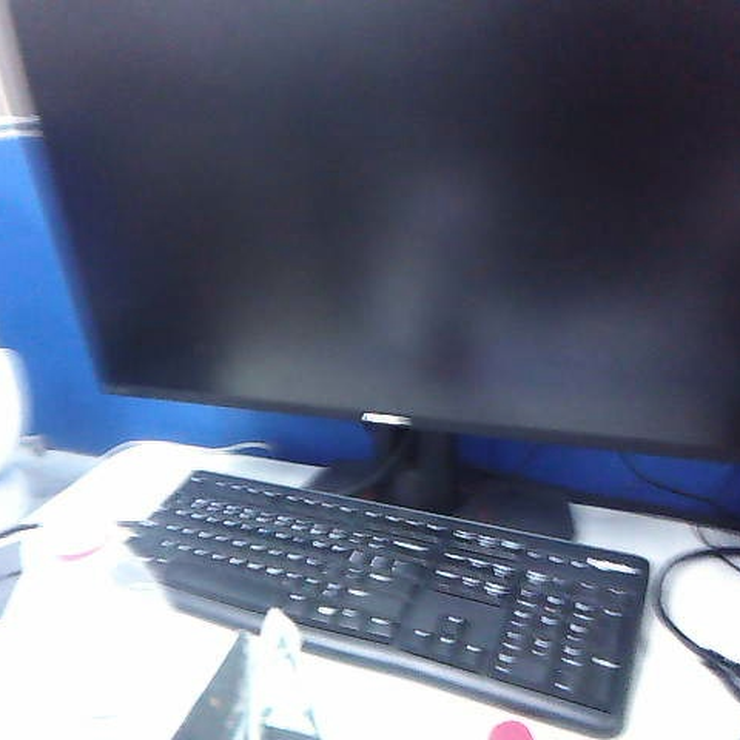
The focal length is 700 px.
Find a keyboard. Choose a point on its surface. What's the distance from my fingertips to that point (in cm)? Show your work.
Where the fingertips would meet: at (257, 640), depth ≈ 9.6 cm
Keyboard: at (518, 620), depth ≈ 50.1 cm
Ahead = object depth - fingertip depth = 50.1 - 9.6 = 40.5 cm
Right of the fingertips ≈ 14.8 cm
Down from the fingertips ≈ 14.3 cm
Straight-line distance = √(ahead² + right² + down²) = √(40.5² + 14.8² + 14.3²) = 45.4 cm
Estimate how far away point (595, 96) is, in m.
0.398
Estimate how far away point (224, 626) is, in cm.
56.9
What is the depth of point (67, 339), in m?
0.911
